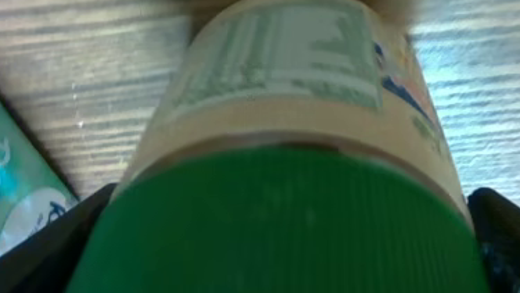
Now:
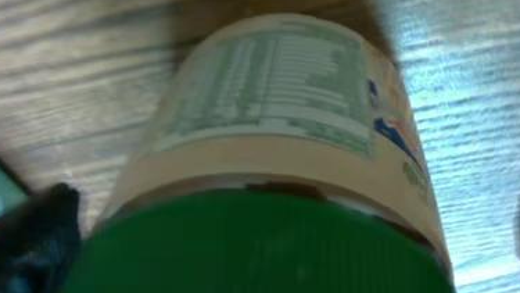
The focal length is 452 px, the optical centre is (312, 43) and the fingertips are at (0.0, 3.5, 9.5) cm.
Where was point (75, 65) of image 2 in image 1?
[105, 8]
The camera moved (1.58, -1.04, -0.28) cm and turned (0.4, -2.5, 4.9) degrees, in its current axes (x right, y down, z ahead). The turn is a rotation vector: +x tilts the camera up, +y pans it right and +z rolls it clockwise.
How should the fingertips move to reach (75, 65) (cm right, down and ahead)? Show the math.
In image 1: (105, 8)
Lens distortion: small
Without the rotation = (105, 8) rotated by (-0.4, 2.5, -4.9) degrees = (126, 28)
Disparity in x = 126 - 75 = 51 px
Pixels from centre = 126 - 312 = -186 px
Depth = (focal length · move right - pixels from centre · move ahead) / disparity = (452 · 1.58 - (-186) · (-0.28)) / 51 = (714.16 - 52.08) / 51 = 662.08 / 51 = 13.0 cm
Right of the camera = (x - centre x) · depth / focal length = (75 - 312) · 13.0 / 452 = -6.8 cm
Down from the camera = (y - centre y) · depth / focal length = (65 - 43) · 13.0 / 452 = 0.6 cm
Offset = (right, down, depth) - fingertips = (-6.8, 0.6, 13.0) - (0.0, 3.5, 9.5) = (-6.8, -2.9, 3.5) cm
Between the fingers? no
